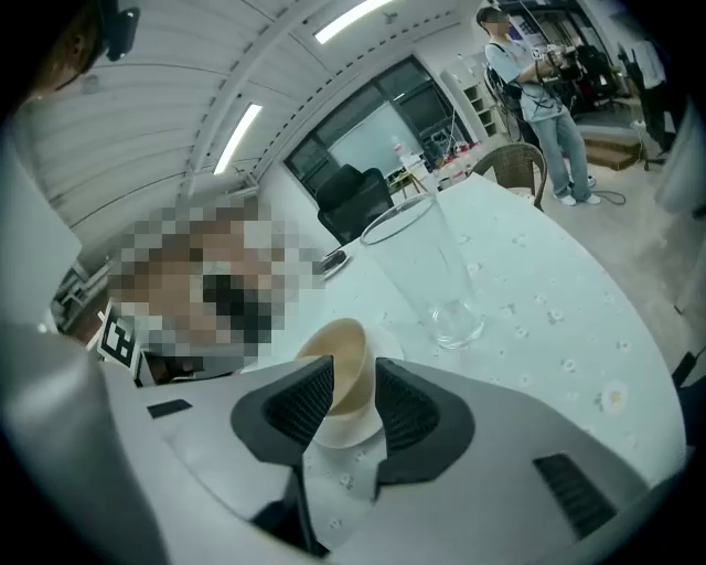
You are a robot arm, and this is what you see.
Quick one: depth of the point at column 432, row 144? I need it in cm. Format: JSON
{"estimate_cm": 252}
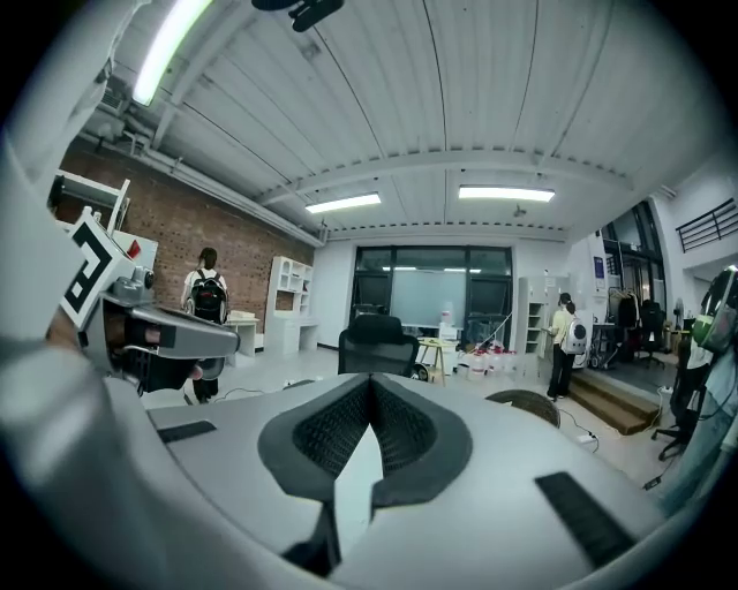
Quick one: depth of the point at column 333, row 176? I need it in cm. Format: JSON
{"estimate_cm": 207}
